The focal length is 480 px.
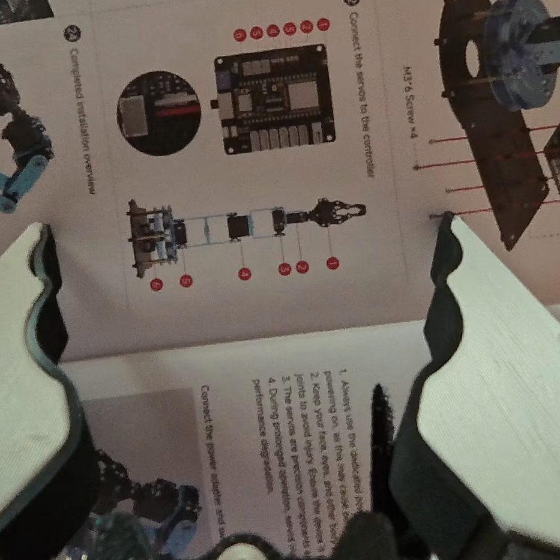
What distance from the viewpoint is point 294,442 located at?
0.151 metres

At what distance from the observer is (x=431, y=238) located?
0.148 meters

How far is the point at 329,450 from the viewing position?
15.2cm

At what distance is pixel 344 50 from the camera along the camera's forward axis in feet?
0.472

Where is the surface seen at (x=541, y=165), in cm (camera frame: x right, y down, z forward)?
(7.8, -3.5, 15.1)

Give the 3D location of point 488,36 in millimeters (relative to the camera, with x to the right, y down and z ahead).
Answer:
(62, -73, 147)

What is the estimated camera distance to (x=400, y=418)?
0.496 ft

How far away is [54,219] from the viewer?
141 millimetres

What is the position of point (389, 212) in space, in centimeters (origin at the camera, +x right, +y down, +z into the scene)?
(3.2, -2.1, 14.7)

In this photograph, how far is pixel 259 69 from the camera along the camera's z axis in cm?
14.3

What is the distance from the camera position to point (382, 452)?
0.152 meters

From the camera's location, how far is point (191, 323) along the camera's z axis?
146 mm
